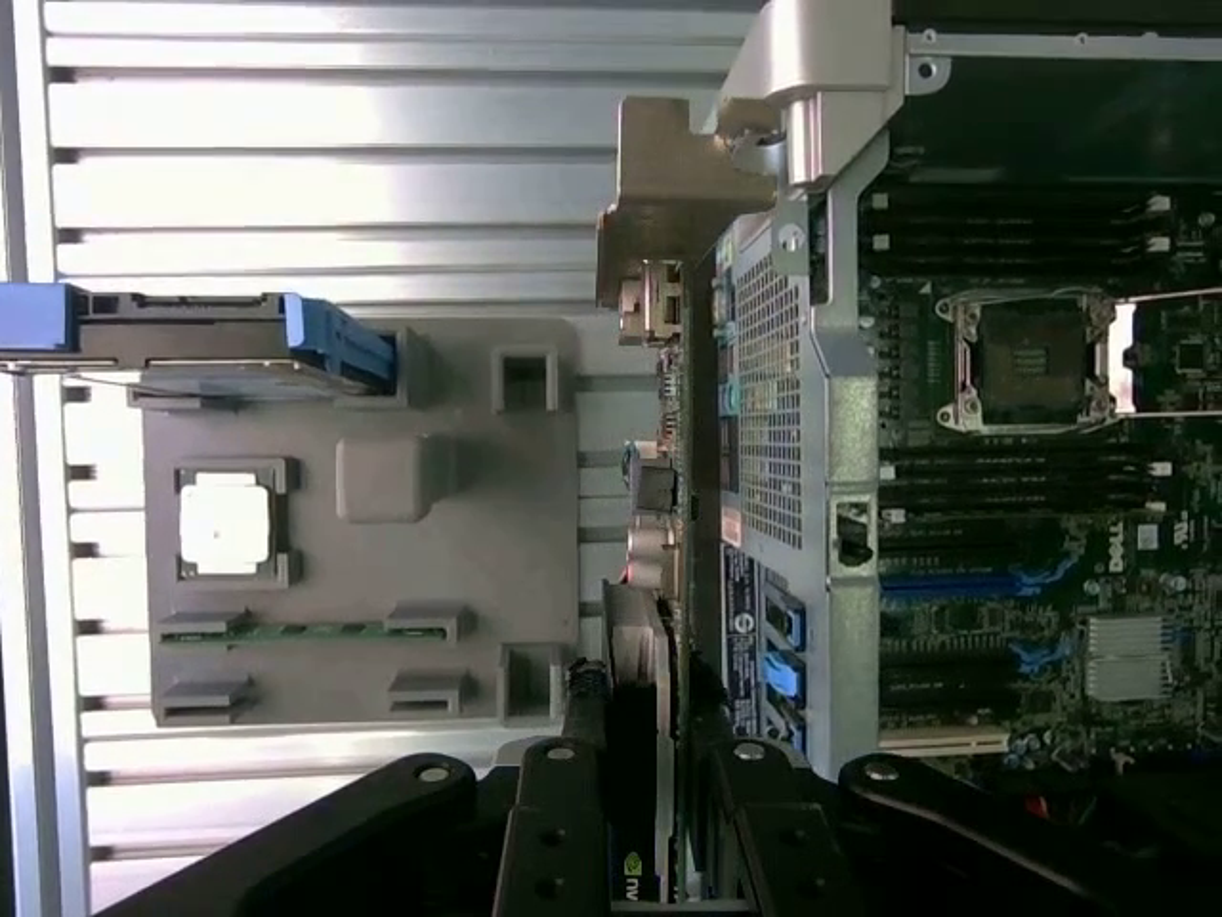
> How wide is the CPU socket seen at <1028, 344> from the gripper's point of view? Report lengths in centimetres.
8.0 centimetres
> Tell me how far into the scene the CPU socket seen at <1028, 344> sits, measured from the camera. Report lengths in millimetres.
390 millimetres
